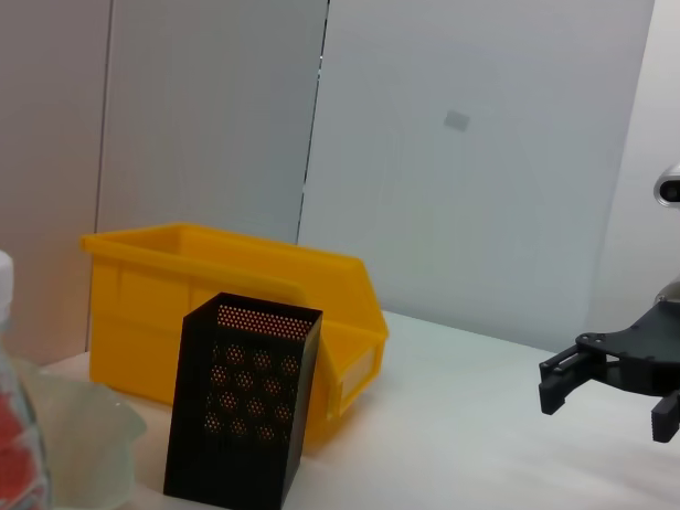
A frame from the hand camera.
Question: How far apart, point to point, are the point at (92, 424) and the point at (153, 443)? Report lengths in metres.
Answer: ~0.083 metres

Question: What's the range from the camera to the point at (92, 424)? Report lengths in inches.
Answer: ~15.2 inches

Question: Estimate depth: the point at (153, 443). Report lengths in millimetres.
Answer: ~461 millimetres

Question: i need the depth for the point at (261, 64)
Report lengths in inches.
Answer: ~31.3 inches

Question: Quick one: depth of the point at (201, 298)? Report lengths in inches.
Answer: ~19.2 inches

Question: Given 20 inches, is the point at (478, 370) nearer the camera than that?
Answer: no

